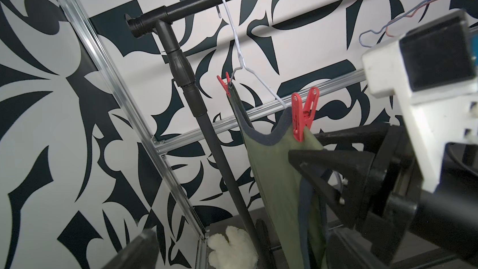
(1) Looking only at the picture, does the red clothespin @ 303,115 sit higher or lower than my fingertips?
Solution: higher
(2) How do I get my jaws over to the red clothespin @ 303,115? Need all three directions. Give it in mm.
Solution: right by 66 millimetres, up by 14 millimetres, forward by 120 millimetres
